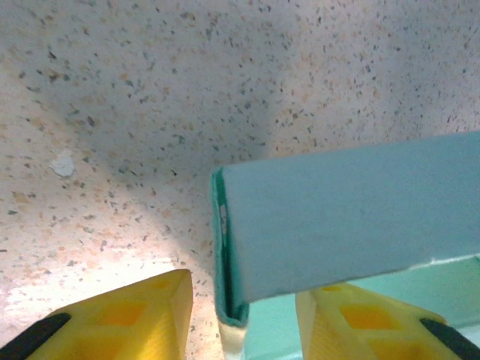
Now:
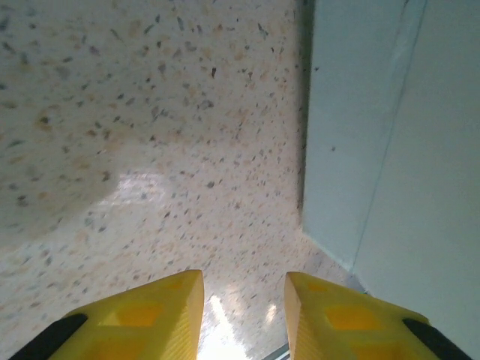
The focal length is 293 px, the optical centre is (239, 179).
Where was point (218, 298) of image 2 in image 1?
out of view
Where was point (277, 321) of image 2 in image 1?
out of view
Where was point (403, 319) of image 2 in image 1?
on the gripper
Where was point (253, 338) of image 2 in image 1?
out of view
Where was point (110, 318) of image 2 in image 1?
on the gripper
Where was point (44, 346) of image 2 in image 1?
on the gripper
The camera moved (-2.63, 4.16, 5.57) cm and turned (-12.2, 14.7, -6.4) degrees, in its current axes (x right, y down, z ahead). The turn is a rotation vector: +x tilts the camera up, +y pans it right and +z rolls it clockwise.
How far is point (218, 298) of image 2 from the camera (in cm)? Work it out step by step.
Same point in image 1: out of view, so can't triangulate
Depth by eye ≈ 17.7 cm
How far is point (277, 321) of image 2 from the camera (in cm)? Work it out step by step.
Same point in image 1: out of view, so can't triangulate
Depth by eye ≈ 25.3 cm
